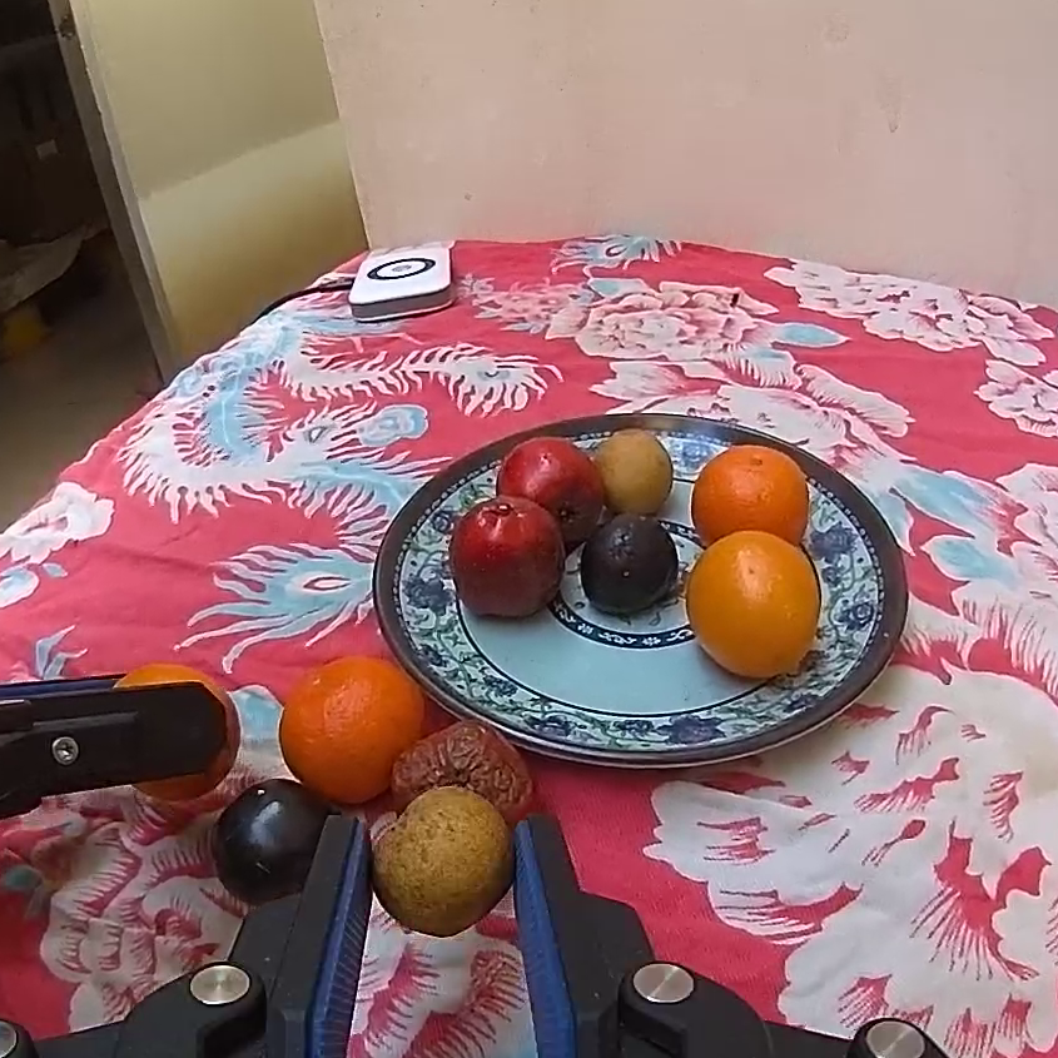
- For a 1 centimetre opening, is the tan round fruit at 441,858 narrow enough?
- No.
- Does the tan round fruit at 441,858 or the brown fruit at 461,756 sit farther from the camera?
- The brown fruit.
- What distance is the blue-patterned plate at 580,683 from the camera at?
- 19.1 centimetres.
